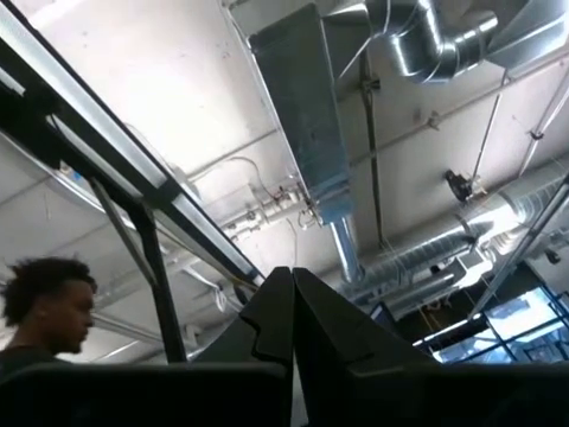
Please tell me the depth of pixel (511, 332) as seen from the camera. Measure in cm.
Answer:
Approximately 563 cm.
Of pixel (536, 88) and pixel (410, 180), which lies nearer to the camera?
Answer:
Pixel (536, 88).
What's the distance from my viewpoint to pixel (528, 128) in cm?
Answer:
Approximately 396 cm.
